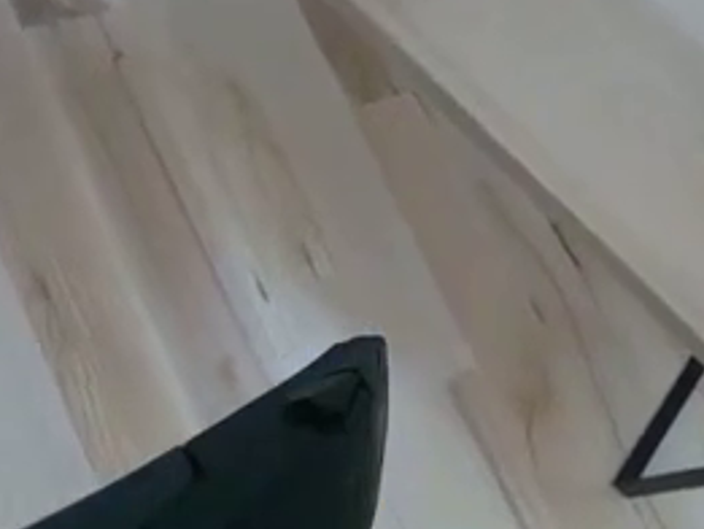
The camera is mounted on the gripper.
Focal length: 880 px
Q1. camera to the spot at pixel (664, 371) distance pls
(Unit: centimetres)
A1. The range from the camera to the spot at pixel (664, 371) is 46.7 cm.

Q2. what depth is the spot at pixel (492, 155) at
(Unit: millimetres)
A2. Measured from the camera, the spot at pixel (492, 155) is 314 mm away.

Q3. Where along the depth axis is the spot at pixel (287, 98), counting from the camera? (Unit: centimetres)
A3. Along the camera's viewing axis, the spot at pixel (287, 98) is 46.2 cm out.

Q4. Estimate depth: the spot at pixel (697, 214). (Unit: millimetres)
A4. The range from the camera to the spot at pixel (697, 214) is 322 mm.

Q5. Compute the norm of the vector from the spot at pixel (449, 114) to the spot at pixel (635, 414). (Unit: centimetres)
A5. The straight-line distance between the spot at pixel (449, 114) and the spot at pixel (635, 414) is 22.5 cm.

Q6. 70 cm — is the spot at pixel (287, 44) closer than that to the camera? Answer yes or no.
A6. yes

